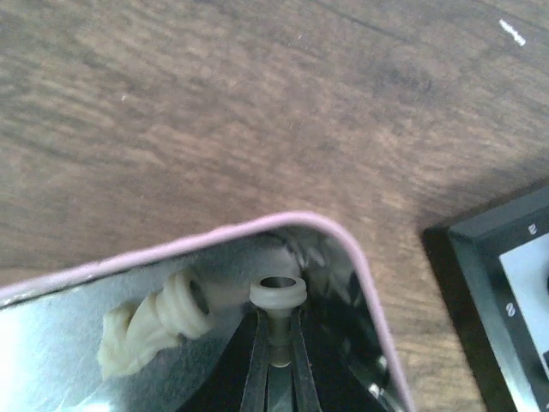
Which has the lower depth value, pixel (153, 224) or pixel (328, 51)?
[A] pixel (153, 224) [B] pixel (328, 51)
[A] pixel (153, 224)
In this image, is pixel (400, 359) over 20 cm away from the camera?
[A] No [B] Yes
[A] No
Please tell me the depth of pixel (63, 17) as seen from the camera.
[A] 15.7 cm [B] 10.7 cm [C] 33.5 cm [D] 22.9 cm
[B] 10.7 cm
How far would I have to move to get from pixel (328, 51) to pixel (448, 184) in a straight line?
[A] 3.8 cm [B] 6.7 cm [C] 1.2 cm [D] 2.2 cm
[B] 6.7 cm
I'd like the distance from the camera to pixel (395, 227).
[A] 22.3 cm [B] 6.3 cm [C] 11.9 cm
[C] 11.9 cm
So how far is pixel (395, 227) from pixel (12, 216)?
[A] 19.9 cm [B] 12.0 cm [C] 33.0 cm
[B] 12.0 cm
